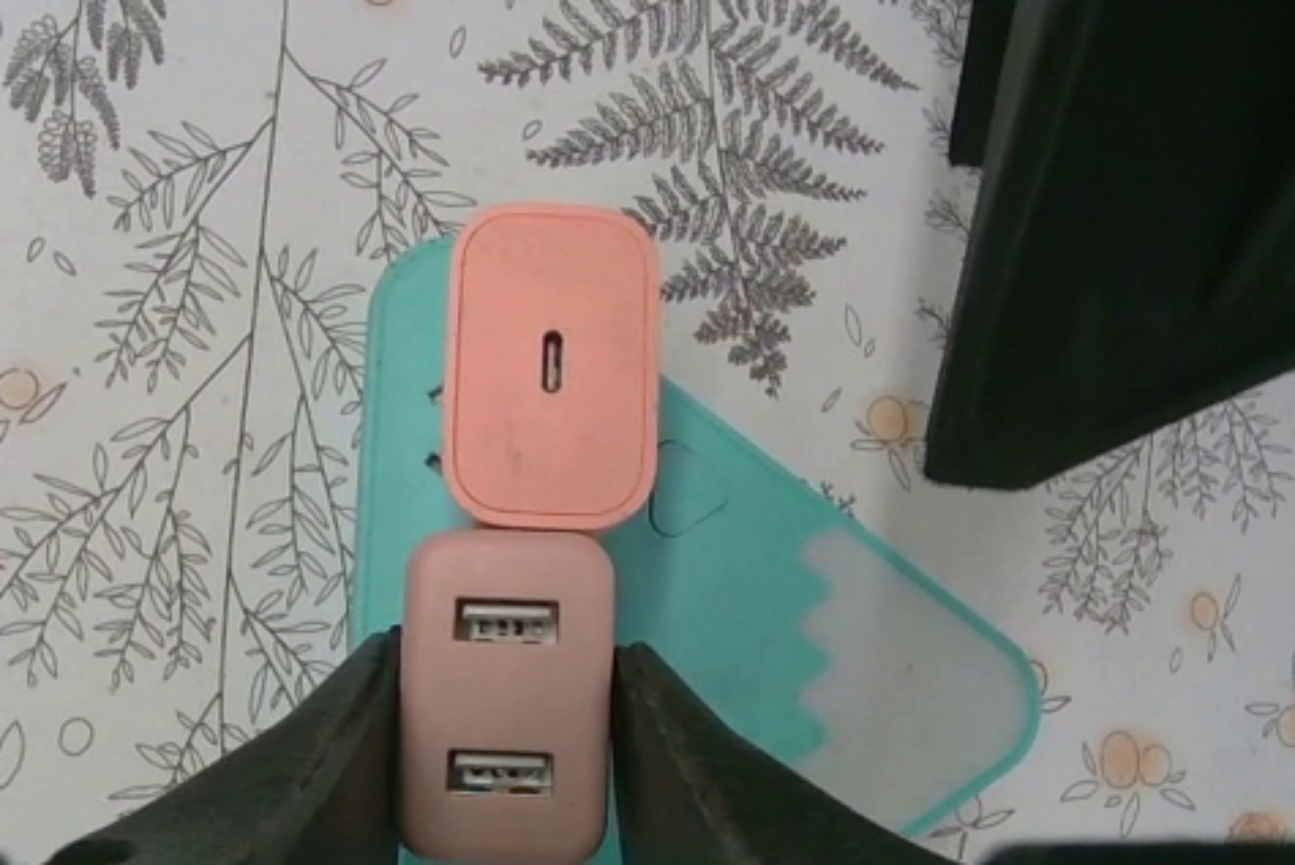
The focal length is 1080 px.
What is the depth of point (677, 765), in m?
0.098
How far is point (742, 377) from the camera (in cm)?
22.8
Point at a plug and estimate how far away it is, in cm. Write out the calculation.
Pixel: (505, 634)
Edge pixels: (503, 863), (509, 530)
Apparent size = √((509 - 503)² + (863 - 530)²) = 333 px
True size ≈ 4.0 cm
Distance from the camera = focal length · true size / apparent size = 1080 · 4.0 / 333 = 13.0 cm
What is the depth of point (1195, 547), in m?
0.254
